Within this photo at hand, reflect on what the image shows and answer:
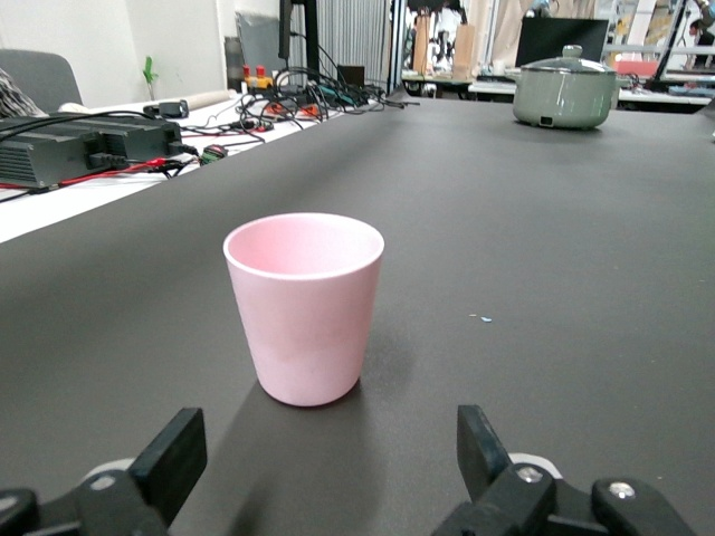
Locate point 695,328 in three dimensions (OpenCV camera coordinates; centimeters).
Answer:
(23.3, 3.9, 30.0)

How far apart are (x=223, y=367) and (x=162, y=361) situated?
3.8 cm

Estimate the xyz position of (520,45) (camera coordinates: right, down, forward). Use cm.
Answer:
(103.0, -147.6, 278.6)

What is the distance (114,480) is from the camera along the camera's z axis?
0.345ft

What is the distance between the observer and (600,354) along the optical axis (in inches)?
10.65

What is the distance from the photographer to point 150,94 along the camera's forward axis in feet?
8.840

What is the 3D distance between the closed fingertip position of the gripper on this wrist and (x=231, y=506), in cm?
5.4

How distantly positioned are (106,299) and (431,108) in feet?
4.255

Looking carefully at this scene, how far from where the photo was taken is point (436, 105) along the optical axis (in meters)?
1.511

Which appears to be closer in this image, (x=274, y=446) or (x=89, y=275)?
(x=274, y=446)

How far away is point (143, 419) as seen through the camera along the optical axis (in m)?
0.212

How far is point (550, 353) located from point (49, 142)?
62.8cm

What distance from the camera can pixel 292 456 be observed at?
7.72 inches

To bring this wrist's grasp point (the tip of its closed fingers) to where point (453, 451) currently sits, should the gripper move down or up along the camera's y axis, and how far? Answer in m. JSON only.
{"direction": "down", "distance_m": 0.021}

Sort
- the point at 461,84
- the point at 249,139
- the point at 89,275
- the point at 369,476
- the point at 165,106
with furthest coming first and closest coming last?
the point at 461,84
the point at 165,106
the point at 249,139
the point at 89,275
the point at 369,476

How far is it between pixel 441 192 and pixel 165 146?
44.3 cm

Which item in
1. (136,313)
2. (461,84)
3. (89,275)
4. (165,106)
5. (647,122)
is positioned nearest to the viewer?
(136,313)

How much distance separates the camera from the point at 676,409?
0.229m

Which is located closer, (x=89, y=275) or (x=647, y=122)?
(x=89, y=275)

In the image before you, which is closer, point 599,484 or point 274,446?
point 599,484

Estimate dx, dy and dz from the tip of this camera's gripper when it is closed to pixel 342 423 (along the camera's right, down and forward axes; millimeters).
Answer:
(1, 13, 51)

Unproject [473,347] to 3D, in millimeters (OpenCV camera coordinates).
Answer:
(70, 48, 273)

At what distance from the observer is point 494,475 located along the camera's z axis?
11.5 centimetres

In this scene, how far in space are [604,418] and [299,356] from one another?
0.160m

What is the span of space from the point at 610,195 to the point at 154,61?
9.296 feet

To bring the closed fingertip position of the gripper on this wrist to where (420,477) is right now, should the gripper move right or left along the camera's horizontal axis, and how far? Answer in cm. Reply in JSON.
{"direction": "right", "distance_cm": 3.6}

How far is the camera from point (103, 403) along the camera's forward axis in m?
0.221
